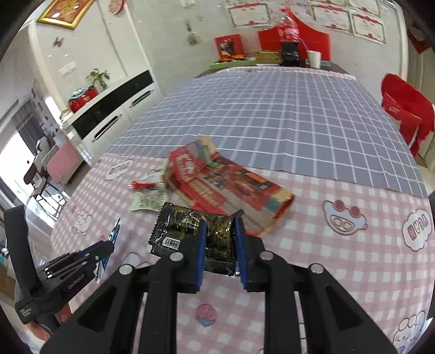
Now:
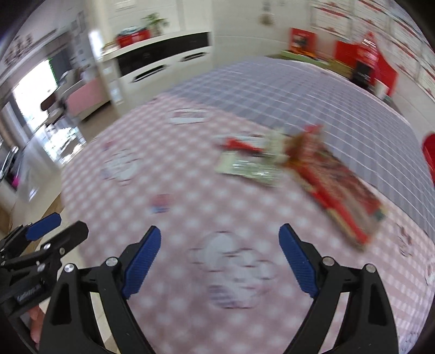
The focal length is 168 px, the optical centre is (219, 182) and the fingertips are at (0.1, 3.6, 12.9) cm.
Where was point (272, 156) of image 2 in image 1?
[158, 186]
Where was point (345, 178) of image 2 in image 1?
[230, 180]
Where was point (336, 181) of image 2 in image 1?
[221, 186]
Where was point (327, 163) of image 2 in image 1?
[213, 172]
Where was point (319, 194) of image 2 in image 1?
[197, 206]
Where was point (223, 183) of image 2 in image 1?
[133, 218]
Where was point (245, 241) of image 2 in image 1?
[144, 257]
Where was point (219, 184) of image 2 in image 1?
[131, 219]
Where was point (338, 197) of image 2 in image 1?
[218, 202]
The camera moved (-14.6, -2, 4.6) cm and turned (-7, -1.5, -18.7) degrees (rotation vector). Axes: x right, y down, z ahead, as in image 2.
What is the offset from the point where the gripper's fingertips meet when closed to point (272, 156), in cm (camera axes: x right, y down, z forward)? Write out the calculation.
In image 1: (158, 186)
Lens distortion: small
Corrected for the turn = (158, 186) rotated by (7, 1.5, 18.7) degrees = (167, 147)
Parallax in x = 167 - 272 = -105 px
Pixels from centre = 167 - 219 = -52 px
Depth = (focal length × move right - pixels from centre × move ahead) / parallax = (168 × (-14.6) - (-52) × 4.6) / (-105) = (-2452.8 - (-239.2)) / (-105) = -2213.6 / (-105) = 21.1 cm
Right of the camera ≈ 7.0 cm
Down from the camera ≈ -3.5 cm
From the fingertips = (right, down, depth) - fingertips = (7.0, -3.5, 21.1) - (0.1, 3.6, 12.9) = (6.9, -7.1, 8.2) cm
If I closed now, would that point be between the fingertips? no
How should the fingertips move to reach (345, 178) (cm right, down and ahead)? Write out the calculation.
In image 1: (230, 180)
Lens distortion: too large to triangulate
Estimated depth ≈ 18.0 cm
Right of the camera ≈ 17.0 cm
Down from the camera ≈ -0.5 cm
From the fingertips = (right, down, depth) - fingertips = (17.0, -0.5, 18.0) - (0.1, 3.6, 12.9) = (16.9, -4.1, 5.1) cm
If I closed now, would that point be between the fingertips? no
